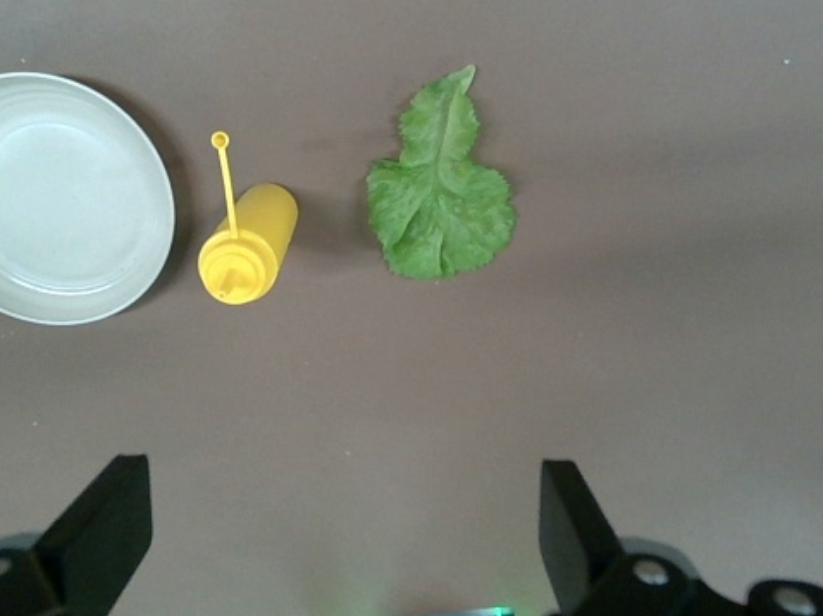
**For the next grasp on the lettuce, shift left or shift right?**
right

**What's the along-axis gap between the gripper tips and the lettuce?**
357 millimeters

